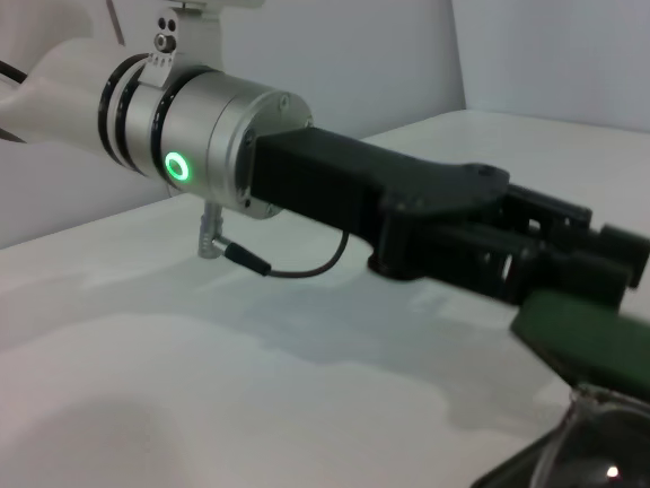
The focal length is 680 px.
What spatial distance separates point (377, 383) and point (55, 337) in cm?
23.4

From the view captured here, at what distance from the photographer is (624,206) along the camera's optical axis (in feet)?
1.561

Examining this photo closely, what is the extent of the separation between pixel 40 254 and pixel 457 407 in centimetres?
47.3

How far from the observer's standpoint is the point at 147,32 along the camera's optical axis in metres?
0.699

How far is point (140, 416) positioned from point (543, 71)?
0.572 m

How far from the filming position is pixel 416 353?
350 mm

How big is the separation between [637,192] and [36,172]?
55.2 centimetres

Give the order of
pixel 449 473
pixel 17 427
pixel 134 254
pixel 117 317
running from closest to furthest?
pixel 449 473
pixel 17 427
pixel 117 317
pixel 134 254

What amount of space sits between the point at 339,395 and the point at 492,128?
1.680 ft

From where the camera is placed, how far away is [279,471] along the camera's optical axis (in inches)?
11.17

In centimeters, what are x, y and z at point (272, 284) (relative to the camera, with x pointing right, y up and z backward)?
(-3.6, -2.7, -46.7)

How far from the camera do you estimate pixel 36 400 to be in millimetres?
375

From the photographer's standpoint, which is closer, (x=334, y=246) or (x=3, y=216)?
(x=334, y=246)

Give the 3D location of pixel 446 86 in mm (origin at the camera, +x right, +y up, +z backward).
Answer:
(153, 199, -866)

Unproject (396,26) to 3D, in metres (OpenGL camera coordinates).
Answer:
(0.085, 0.258, -0.814)

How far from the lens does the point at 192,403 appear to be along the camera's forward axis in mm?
344

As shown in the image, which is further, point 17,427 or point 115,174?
point 115,174

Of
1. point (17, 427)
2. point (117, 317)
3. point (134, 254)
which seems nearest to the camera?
point (17, 427)

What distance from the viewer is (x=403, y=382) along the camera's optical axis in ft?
1.074

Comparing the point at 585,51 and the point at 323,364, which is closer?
the point at 323,364

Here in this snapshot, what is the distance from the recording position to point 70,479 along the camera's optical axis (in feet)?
0.998

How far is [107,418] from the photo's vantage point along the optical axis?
1.132ft

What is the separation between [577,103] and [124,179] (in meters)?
0.476
